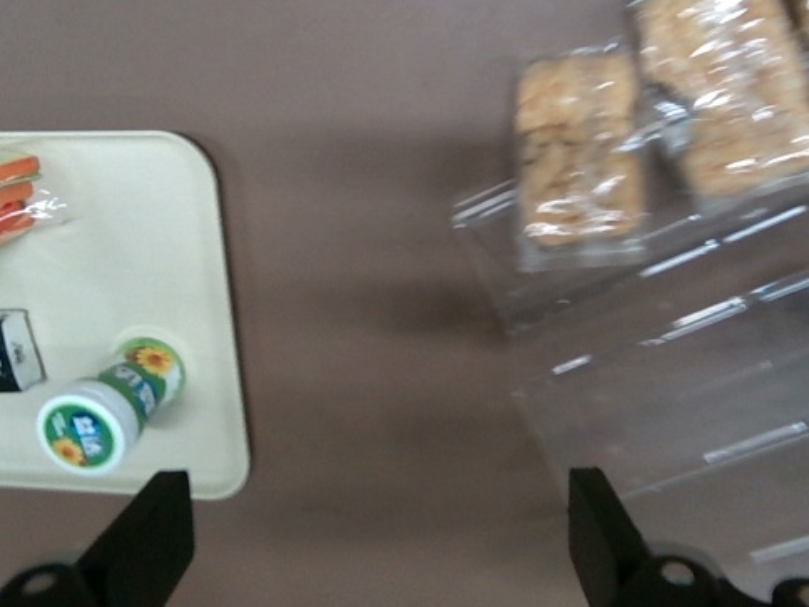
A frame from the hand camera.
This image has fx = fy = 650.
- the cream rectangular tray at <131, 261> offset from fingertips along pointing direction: 27.5 centimetres
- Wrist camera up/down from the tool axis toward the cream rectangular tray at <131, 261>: up
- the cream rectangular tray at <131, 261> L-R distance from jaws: left by 18.8 centimetres
